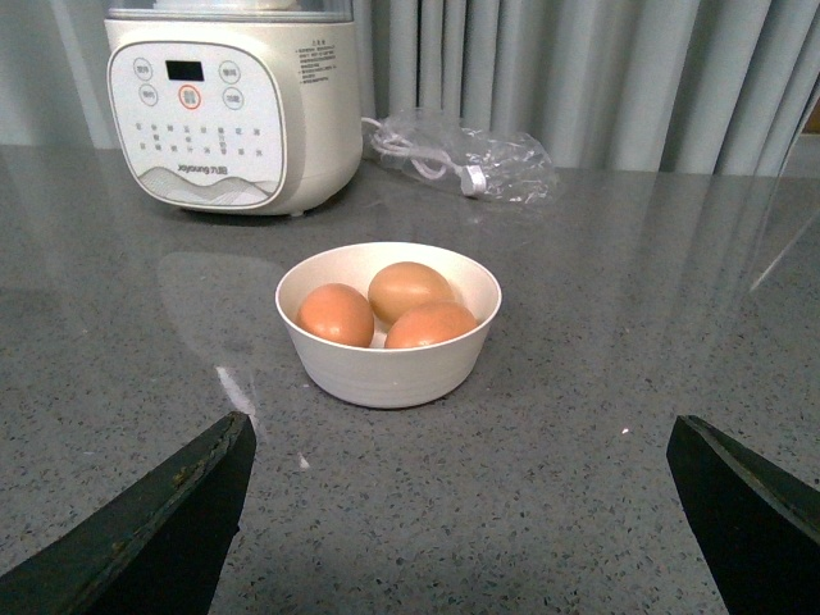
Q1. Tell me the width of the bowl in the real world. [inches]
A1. 3.8 inches.

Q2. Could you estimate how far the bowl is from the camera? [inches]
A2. 9.3 inches.

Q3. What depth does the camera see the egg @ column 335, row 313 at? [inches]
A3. 10.4 inches.

